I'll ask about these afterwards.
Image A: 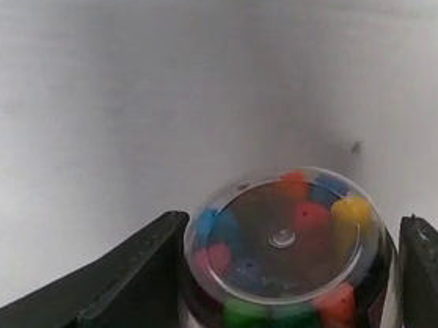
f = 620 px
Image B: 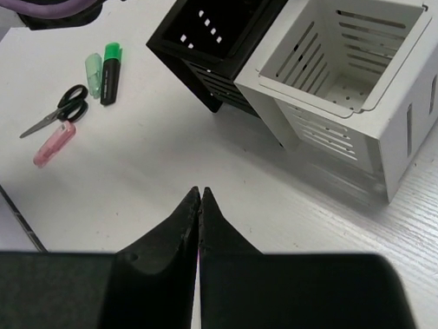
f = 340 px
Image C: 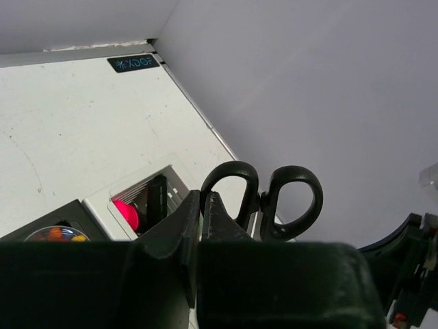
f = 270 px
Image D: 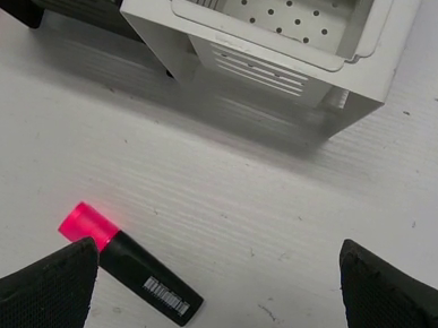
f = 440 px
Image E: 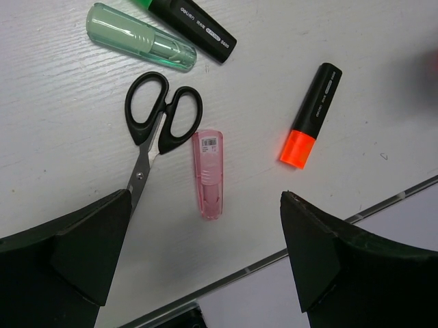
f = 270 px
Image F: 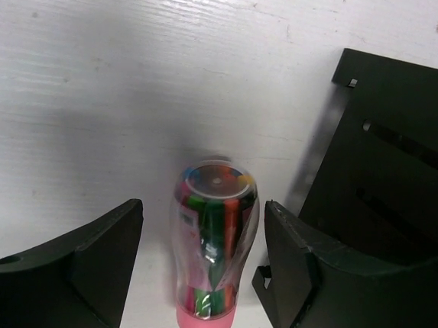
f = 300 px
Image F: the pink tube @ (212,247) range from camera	0.15 meters
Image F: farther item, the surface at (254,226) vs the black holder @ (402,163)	The surface at (254,226)
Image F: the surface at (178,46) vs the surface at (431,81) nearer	The surface at (431,81)
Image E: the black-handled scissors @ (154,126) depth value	0.23 meters
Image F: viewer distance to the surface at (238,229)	0.15 meters
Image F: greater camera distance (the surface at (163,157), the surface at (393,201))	The surface at (163,157)
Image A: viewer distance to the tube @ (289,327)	0.11 meters
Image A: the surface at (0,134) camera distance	0.17 meters
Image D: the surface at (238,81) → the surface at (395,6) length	0.14 meters
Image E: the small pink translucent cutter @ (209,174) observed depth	0.24 meters
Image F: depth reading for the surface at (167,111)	0.16 meters
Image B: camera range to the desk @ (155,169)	0.41 meters
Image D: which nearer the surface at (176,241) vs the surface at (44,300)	The surface at (44,300)
